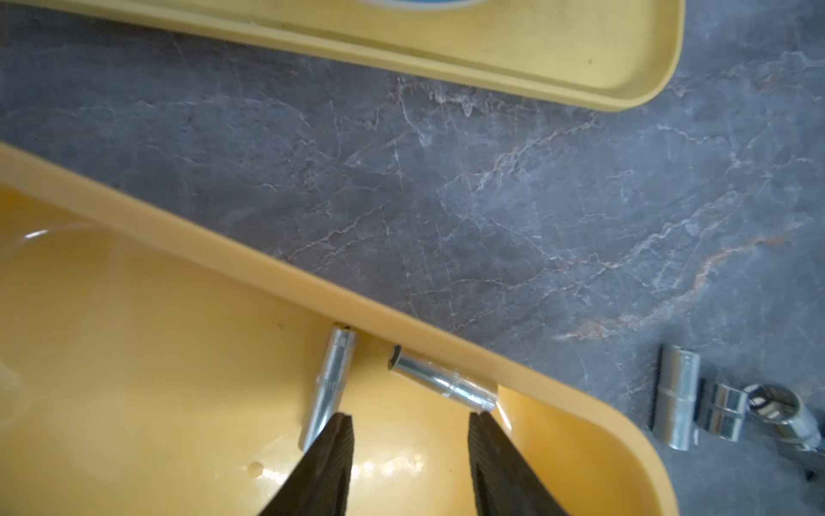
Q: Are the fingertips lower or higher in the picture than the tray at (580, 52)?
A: lower
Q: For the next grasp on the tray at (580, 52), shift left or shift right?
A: right
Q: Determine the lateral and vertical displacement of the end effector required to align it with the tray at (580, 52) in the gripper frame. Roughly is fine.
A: 8 centimeters to the right, 11 centimeters up
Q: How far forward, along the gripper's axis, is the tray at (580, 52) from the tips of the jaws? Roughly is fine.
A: 11 centimeters
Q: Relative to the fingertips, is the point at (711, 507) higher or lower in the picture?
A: lower
